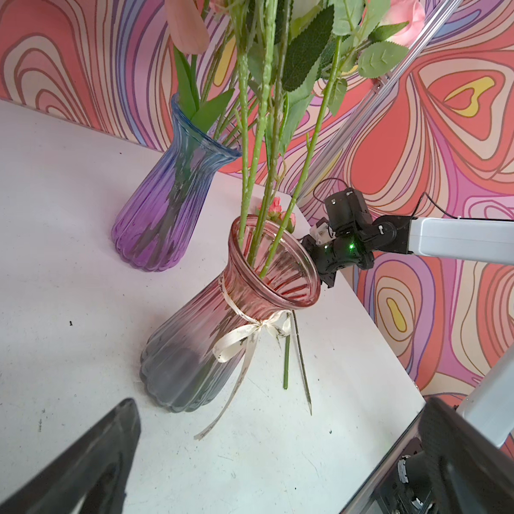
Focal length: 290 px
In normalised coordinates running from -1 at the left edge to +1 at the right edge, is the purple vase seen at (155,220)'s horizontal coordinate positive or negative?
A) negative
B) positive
A
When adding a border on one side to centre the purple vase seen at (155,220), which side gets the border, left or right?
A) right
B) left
B
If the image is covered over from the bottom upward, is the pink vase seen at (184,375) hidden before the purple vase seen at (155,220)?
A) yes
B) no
A
